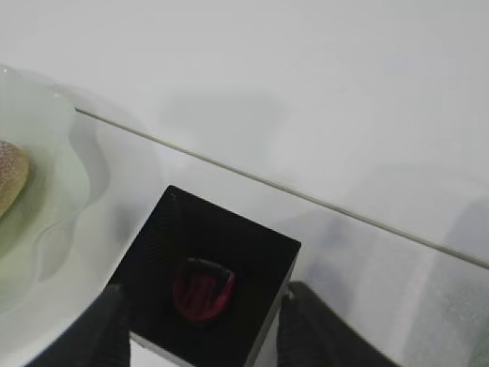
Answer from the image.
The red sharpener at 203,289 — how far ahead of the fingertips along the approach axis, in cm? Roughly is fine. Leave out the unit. 15
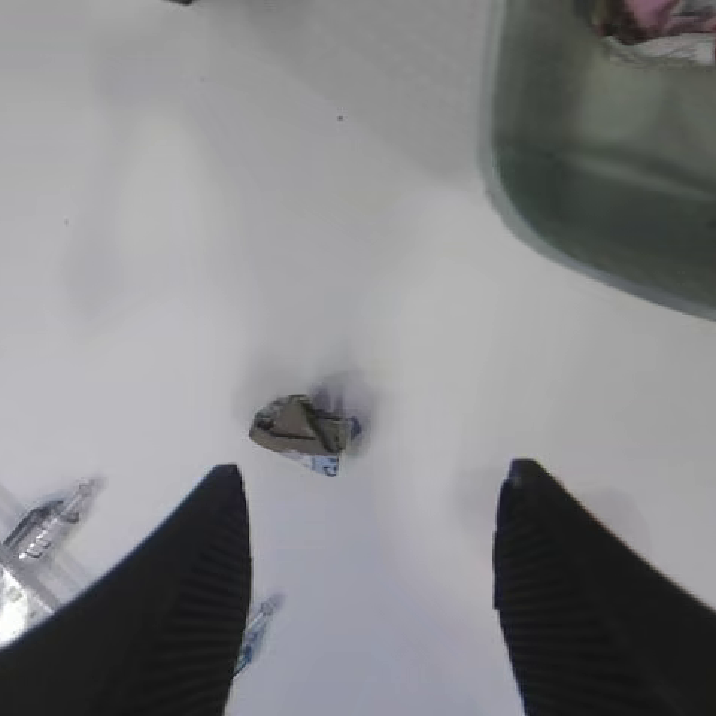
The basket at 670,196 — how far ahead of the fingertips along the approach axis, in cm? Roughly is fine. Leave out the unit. 16
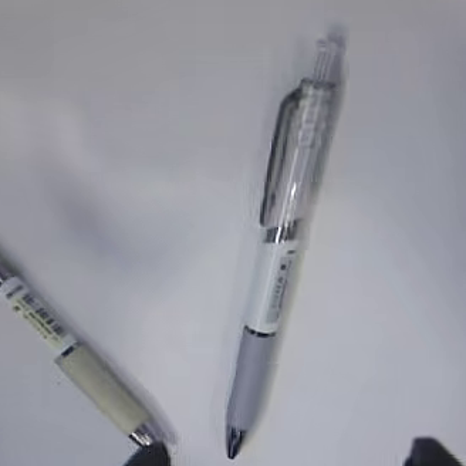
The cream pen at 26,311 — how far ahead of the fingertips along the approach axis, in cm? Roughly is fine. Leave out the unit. 14
